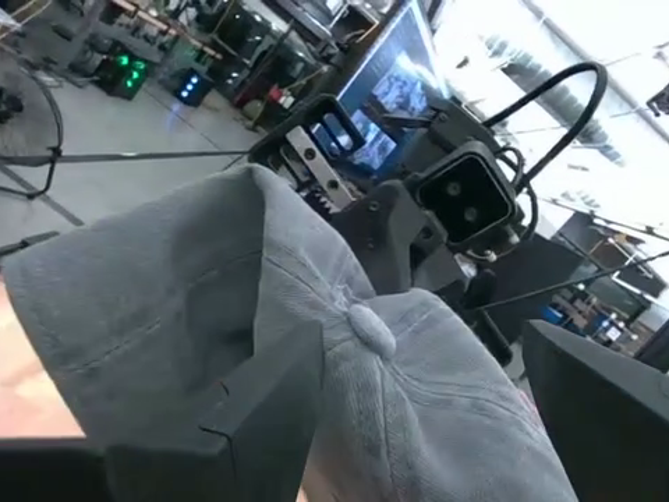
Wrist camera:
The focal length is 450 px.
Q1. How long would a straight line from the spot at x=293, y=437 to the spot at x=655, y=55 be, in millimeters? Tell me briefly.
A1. Around 4742 mm, point to point.

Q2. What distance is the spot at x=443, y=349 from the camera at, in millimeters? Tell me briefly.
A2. The spot at x=443, y=349 sits about 129 mm away.

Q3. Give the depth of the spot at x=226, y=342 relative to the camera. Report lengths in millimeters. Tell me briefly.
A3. Around 140 mm.

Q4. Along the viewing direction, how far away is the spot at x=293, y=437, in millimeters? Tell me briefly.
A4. 82 mm from the camera.

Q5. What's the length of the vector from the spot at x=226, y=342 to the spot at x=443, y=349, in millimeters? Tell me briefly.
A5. Straight line: 65 mm.

